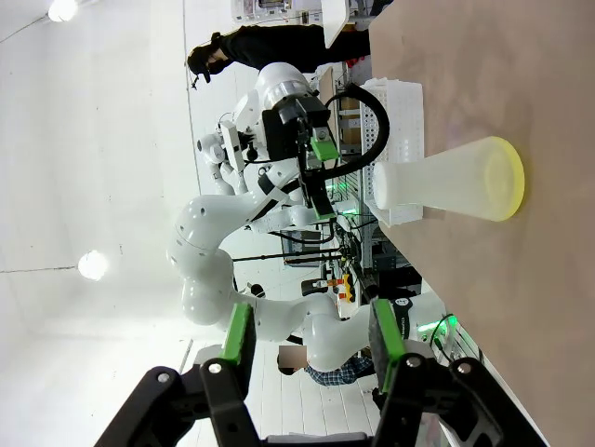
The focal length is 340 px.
1. how far is it the surface at (555, 351) to the surface at (413, 155)
[A] 0.048 m
[B] 0.100 m
[C] 0.209 m
[D] 0.438 m
D
2. depth from camera for the surface at (534, 70)
[A] 0.269 m
[B] 0.524 m
A
3. When you look at this photo, can you tell me which of the two, the surface at (555, 351) or the surface at (325, 206), is positioned farther away from the camera that took it?
[A] the surface at (555, 351)
[B] the surface at (325, 206)
B
4. Guess how far the surface at (191, 31) is from the lens.
[A] 3.382 m
[B] 6.818 m
A
5. distance from camera to the surface at (110, 185)?
[A] 2.602 m
[B] 3.962 m
B
6. Give me the depth of the surface at (52, 113).
[A] 2.134 m
[B] 3.475 m
B
7. How far would I have to move to get from the surface at (110, 185) to the surface at (52, 113) in a straight line?
[A] 0.808 m
[B] 2.324 m
[C] 1.371 m
[D] 0.477 m
C
